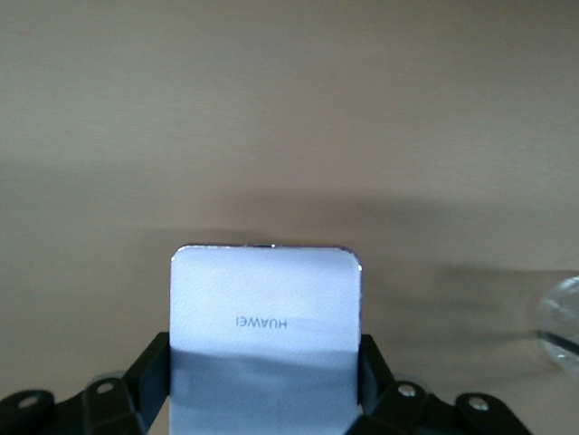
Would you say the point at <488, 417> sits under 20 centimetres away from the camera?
yes
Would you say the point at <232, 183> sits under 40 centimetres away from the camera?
yes
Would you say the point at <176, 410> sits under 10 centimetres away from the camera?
no
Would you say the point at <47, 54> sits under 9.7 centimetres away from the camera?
no
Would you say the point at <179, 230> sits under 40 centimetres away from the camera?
yes
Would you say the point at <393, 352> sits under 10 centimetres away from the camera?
no
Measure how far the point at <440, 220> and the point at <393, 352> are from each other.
8.6 centimetres
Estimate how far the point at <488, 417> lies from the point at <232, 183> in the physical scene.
15.3 centimetres
